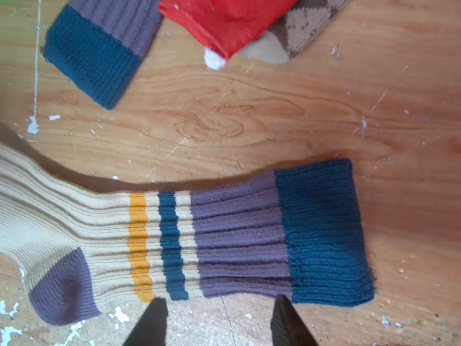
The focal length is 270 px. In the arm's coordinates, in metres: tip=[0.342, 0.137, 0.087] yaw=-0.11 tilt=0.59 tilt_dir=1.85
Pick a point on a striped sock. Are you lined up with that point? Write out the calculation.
Striped sock: pixel (267, 236)
Spot straight below the gripper: (250, 258)
Gap right in the picture ~ 0.010 m
Gap up in the picture ~ 0.013 m
Picture right, in the arm's axes = (cos(yaw), sin(yaw)) = (cos(-0.11), sin(-0.11)) = (0.994, -0.110)
Picture up, in the arm's axes = (-sin(yaw), cos(yaw)) = (0.110, 0.994)
Move = gap right * picture right + gap up * picture up = 0.010 * (0.994, -0.110) + 0.013 * (0.110, 0.994) = (0.011, 0.012) m
New position = tip + move = (0.342, 0.137) + (0.011, 0.012) = (0.353, 0.149) m
Length of the move = sqrt(0.011**2 + 0.012**2) = 0.016 m
Lined up (within 0.02 m)? 0.016 < 0.02, so yes
